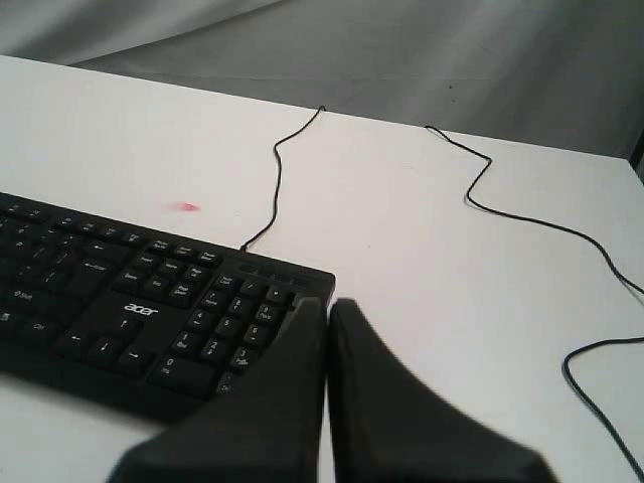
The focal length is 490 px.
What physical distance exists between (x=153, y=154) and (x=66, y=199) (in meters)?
0.12

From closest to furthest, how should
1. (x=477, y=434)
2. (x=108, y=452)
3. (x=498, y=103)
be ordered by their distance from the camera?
(x=477, y=434)
(x=108, y=452)
(x=498, y=103)

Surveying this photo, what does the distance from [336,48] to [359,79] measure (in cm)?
9.5

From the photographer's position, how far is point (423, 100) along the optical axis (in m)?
1.25

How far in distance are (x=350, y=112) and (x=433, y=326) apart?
3.219 feet

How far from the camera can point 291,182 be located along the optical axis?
52.9 centimetres

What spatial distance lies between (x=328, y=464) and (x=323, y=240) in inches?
8.13

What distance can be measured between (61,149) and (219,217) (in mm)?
213

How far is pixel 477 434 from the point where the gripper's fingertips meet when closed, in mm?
61

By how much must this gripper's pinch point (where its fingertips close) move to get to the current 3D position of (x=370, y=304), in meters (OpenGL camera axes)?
(0.037, -0.032, -0.267)

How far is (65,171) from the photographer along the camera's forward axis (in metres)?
0.50

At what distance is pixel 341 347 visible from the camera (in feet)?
0.30

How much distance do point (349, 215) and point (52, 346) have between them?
0.28 meters

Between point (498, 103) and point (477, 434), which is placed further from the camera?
point (498, 103)

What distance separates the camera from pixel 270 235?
0.45 meters

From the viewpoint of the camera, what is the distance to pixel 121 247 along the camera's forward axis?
1.217 feet

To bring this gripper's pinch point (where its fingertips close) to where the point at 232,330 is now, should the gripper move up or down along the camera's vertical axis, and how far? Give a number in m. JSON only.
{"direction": "down", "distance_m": 0.036}

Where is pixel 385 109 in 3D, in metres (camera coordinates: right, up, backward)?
(0.165, 0.287, -1.275)

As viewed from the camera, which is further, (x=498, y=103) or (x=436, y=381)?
(x=498, y=103)

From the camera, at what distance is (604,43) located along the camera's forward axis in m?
1.09

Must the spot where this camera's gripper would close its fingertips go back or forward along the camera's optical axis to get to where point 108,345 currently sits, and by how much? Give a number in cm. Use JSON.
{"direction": "forward", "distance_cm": 17.9}

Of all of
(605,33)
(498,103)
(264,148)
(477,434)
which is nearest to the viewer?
(477,434)

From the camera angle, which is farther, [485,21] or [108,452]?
[485,21]

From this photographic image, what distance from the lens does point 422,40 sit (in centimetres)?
116.3

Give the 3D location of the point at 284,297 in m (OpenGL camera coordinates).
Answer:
(-0.026, -0.053, -0.346)

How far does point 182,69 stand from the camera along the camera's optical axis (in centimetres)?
127.6

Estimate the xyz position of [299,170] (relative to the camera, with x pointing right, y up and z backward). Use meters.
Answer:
(-0.025, 0.056, -0.554)
